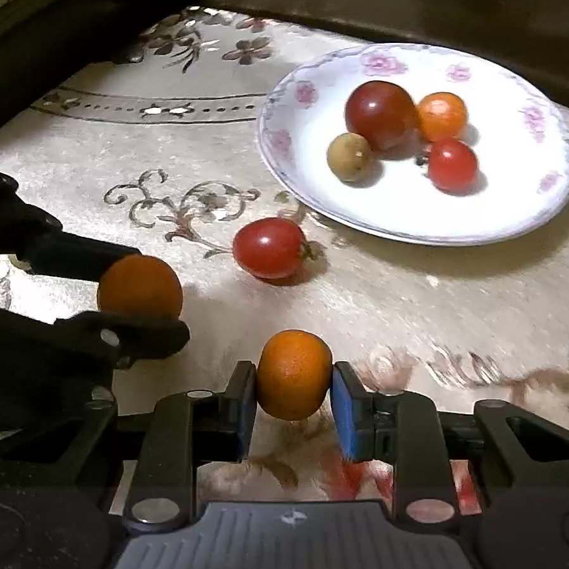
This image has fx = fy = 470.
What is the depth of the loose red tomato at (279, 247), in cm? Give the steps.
Physical size ≈ 3.2 cm
Endpoints: (239, 265), (305, 237)
Size in the image = √((305 - 239)² + (265 - 237)²) = 72 px
Distance = focal length × physical size / size in the image = 470 × 3.2 / 72 = 20.9 cm
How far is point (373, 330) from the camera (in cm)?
20.3
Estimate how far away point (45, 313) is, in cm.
21.6
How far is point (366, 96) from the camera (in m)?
0.244
